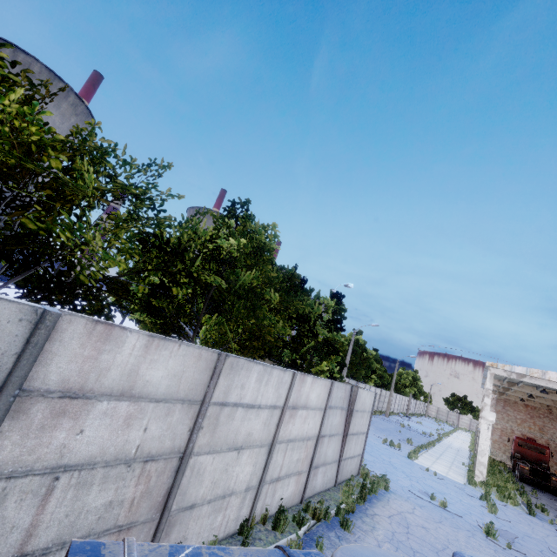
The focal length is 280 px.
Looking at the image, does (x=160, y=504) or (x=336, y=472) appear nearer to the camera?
(x=160, y=504)

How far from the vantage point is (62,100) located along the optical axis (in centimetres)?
6184

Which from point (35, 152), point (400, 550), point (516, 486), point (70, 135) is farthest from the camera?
point (516, 486)

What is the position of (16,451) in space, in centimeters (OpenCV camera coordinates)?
(-292, 193, 311)

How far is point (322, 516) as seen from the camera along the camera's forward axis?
7.60 metres

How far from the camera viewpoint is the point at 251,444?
20.7 ft

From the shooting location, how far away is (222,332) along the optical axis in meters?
6.80

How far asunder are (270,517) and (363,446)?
723cm

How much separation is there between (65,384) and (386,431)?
32672mm

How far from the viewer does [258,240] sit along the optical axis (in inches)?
324

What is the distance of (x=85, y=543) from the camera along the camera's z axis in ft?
4.08

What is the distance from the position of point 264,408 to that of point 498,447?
42.3 metres

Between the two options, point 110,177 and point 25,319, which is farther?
point 110,177

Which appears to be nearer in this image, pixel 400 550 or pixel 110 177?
pixel 110 177

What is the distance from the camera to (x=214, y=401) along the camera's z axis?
5285 mm

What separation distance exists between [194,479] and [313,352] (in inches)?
395

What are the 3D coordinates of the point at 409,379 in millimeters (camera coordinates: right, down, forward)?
(33539, 25962, 71312)

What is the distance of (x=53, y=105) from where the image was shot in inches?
2393

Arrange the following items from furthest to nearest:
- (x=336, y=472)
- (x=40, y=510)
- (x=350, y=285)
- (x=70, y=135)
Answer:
(x=350, y=285) > (x=336, y=472) > (x=70, y=135) > (x=40, y=510)

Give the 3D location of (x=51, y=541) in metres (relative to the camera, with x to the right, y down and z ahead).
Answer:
(-2.82, 3.27, 3.46)

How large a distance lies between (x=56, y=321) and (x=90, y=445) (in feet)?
6.04

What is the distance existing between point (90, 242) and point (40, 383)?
2.08 meters

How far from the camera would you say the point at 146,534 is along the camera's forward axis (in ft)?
14.8
